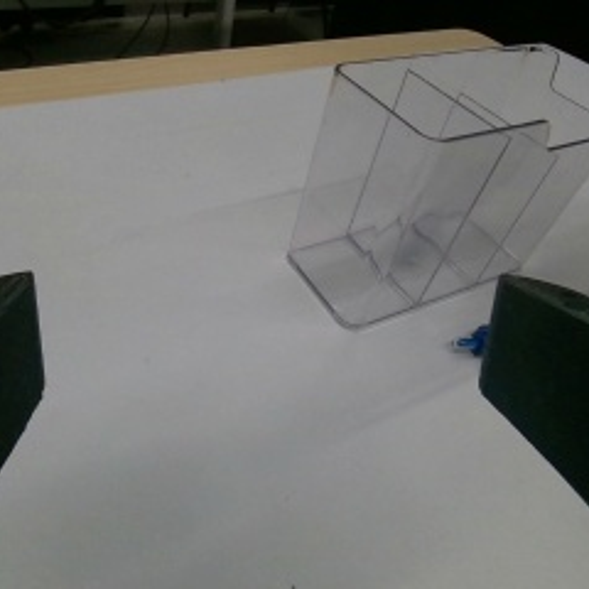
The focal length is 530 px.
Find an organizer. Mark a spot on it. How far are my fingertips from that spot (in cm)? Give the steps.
Where the fingertips would meet: at (276, 325), depth ≈ 11.2 cm
Organizer: at (457, 155), depth ≈ 18.8 cm
Forward = object depth − fingertip depth = 18.8 − 11.2 = 7.6 cm
Right of the fingertips ≈ 7.1 cm
Down from the fingertips ≈ -5.5 cm
Straight-line distance = √(forward² + right² + down²) = √(7.6² + 7.1² + (-5.5)²) = 11.8 cm
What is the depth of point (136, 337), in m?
0.234
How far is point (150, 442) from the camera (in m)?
0.201
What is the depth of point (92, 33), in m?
1.910
